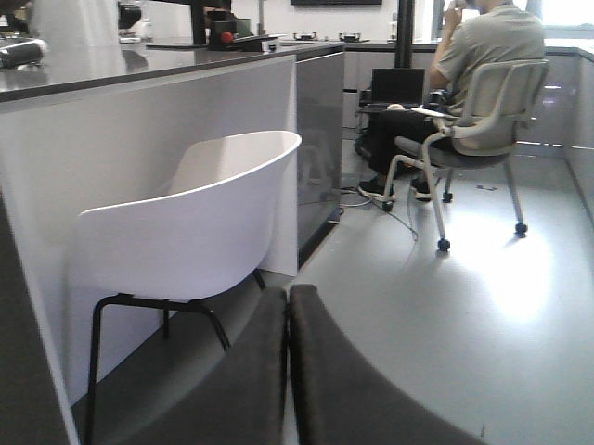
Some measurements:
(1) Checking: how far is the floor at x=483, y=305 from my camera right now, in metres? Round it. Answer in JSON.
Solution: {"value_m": 1.8}
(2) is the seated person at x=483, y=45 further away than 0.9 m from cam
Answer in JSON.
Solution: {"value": true}
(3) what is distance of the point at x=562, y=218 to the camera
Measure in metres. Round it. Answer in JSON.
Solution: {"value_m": 2.5}
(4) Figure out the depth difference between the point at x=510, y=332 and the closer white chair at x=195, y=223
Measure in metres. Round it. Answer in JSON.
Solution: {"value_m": 0.7}
